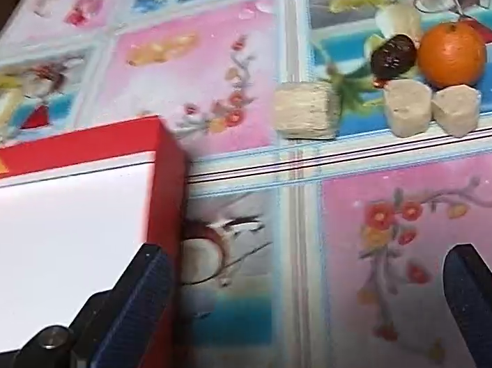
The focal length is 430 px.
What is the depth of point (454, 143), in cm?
18.6
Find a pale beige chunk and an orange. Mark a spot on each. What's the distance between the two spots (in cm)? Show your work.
Pale beige chunk: pixel (407, 99), depth ≈ 19.0 cm
Orange: pixel (453, 51), depth ≈ 18.5 cm
Gap across the image ≈ 3.0 cm
Depth gap = 19.0 - 18.5 = 0.5 cm
Total distance = √(gap across the image² + depth gap²) = √(3.0² + 0.5²) = 3.0 cm
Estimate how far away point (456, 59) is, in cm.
18.5
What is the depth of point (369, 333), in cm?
14.3
